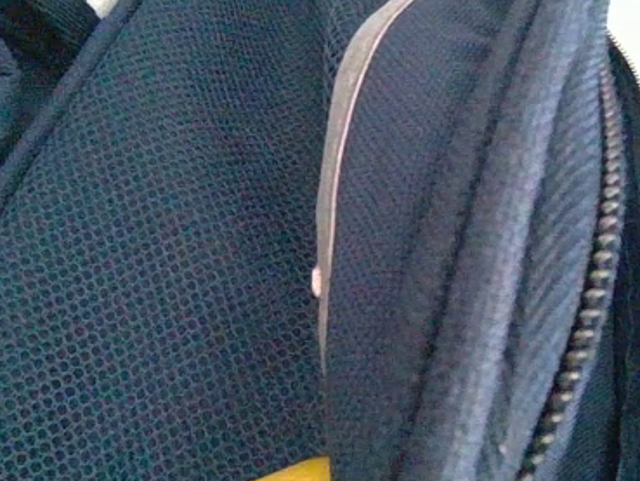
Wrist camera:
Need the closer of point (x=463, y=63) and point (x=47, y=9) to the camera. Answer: Point (x=463, y=63) is in front.
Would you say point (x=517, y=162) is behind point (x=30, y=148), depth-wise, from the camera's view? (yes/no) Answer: No
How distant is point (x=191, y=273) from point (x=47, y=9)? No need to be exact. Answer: Estimated: 7 cm.
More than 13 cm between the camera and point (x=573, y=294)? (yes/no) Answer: No
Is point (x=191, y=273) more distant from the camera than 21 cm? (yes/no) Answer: No
